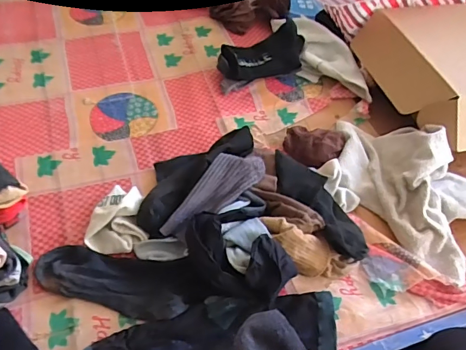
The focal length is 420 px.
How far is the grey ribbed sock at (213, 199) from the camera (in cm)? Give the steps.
Opposite edges: (160, 233), (259, 157)
Actual span ≈ 16.8 cm
Span in the image = √((259 - 160)² + (233 - 157)²) = 125 px
Distance = focal length · actual span / span in the image = 420 · 16.8 / 125 = 56.4 cm
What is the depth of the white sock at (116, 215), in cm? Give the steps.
Opposite edges: (117, 184), (117, 254)
Actual span ≈ 9.4 cm
Span in the image = 254 - 184 = 70 px
Distance = focal length · actual span / span in the image = 420 · 9.4 / 70 = 56.4 cm
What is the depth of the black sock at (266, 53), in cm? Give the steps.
Opposite edges: (220, 72), (304, 38)
Actual span ≈ 16.6 cm
Span in the image = √((304 - 220)² + (72 - 38)²) = 91 px
Distance = focal length · actual span / span in the image = 420 · 16.6 / 91 = 76.6 cm
